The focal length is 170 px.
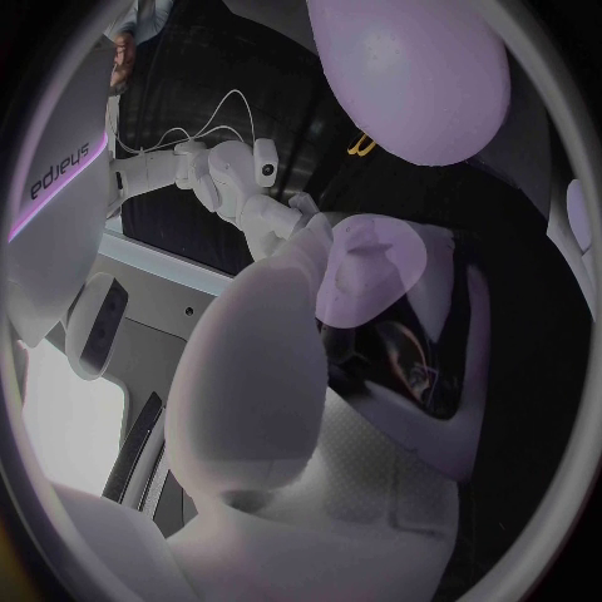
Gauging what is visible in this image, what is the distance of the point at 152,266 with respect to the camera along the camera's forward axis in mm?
1232

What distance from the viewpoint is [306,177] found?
3.557 ft

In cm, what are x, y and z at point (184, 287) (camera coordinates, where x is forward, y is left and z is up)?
(135.7, 109.8, 10.6)

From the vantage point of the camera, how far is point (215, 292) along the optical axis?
59.02 inches

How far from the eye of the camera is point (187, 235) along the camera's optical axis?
1.29 m

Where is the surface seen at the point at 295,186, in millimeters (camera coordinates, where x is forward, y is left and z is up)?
(1136, 58, 679)

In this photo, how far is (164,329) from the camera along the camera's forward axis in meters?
1.14

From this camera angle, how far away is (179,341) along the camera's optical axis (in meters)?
1.18

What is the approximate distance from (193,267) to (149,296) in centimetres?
48.3

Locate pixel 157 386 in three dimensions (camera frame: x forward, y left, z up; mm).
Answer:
(953, 1113, -520)

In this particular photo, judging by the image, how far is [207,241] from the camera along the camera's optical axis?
1.38 meters

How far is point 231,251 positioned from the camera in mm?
1492

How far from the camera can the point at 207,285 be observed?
4.884ft

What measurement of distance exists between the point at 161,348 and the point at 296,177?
149.3 centimetres
